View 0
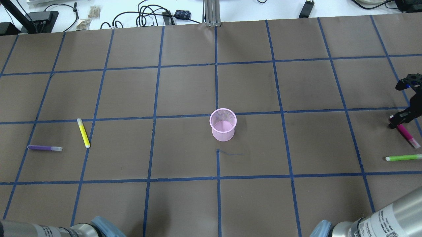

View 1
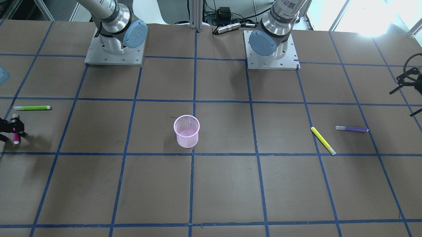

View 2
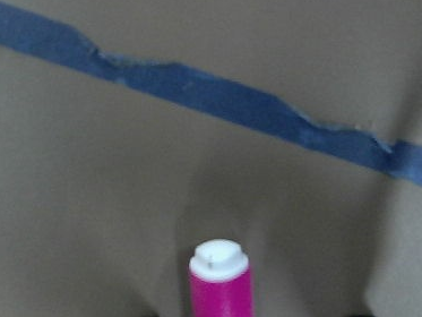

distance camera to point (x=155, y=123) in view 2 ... 13.4 cm.
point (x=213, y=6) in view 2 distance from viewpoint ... 12.7 cm.
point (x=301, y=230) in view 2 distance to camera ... 14.1 cm.
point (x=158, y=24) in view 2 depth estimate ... 12.8 cm.
